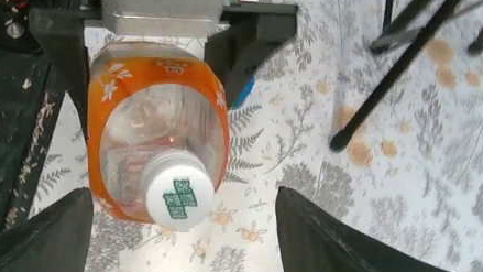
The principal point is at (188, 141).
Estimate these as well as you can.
### Can you work out the 3D position of the orange bottle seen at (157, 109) relative to the camera? Please use x right, y down, z forward and give the numbers in cm.
(-1.5, -1.6, 21.5)

